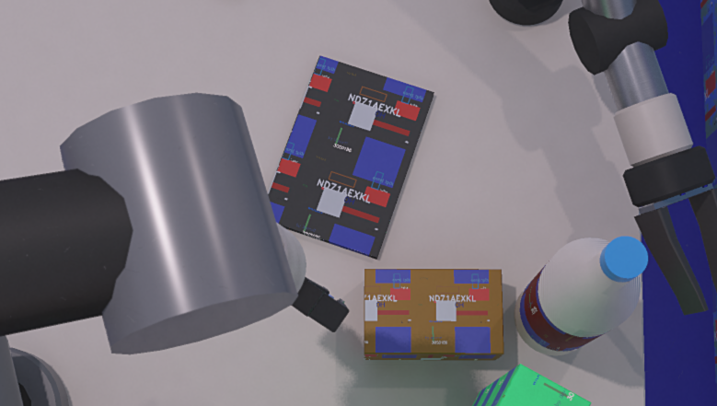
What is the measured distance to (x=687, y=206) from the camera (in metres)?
1.947

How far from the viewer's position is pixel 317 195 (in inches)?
42.34

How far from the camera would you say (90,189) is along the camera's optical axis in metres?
0.507

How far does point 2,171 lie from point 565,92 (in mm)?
571

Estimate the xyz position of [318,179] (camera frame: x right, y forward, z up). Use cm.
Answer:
(-4.0, 107.9, 2.4)

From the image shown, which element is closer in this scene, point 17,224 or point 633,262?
point 17,224

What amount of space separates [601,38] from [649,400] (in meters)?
1.070

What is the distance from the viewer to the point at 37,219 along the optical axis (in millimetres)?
490

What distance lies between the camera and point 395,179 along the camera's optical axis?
3.540 ft

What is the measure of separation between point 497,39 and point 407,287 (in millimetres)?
291

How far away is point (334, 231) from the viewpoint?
1.067m

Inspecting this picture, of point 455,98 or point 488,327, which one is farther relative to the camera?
point 455,98

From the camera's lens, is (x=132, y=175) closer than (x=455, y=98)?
Yes

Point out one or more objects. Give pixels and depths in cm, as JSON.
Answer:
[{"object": "box", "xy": [433, 314], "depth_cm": 99.6}, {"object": "book", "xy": [348, 156], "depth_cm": 108.5}, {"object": "bottle", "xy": [581, 294], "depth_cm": 83.7}]

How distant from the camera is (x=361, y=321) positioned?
1057mm

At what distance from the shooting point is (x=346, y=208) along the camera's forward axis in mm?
1072

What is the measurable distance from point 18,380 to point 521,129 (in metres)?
0.540

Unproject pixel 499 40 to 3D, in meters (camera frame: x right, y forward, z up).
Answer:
(0.144, 1.125, 0.167)
